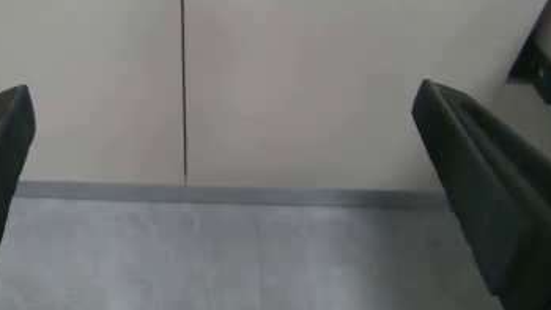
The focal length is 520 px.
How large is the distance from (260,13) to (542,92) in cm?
32.9

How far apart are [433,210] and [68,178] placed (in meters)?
0.594

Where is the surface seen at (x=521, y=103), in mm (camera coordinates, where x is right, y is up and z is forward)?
(286, 63, 658)

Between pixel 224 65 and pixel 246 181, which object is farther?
pixel 246 181

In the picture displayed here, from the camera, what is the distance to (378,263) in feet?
2.768

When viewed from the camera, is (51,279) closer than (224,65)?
No

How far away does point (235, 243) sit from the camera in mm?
827

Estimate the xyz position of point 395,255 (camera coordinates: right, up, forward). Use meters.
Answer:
(0.183, -0.156, 0.859)

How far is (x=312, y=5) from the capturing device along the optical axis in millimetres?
531

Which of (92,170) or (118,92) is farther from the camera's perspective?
(92,170)

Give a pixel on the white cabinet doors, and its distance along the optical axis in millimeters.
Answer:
[348,8], 537 millimeters

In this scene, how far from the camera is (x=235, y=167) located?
0.709 m

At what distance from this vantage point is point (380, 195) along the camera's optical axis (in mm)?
894

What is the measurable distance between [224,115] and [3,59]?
0.267 meters

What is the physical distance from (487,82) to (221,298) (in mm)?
454

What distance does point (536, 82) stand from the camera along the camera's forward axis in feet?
2.062

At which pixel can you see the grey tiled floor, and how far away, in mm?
[222, 276], 788 mm

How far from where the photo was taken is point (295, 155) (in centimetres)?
69.8

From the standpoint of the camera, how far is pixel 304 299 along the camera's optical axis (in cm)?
78.5
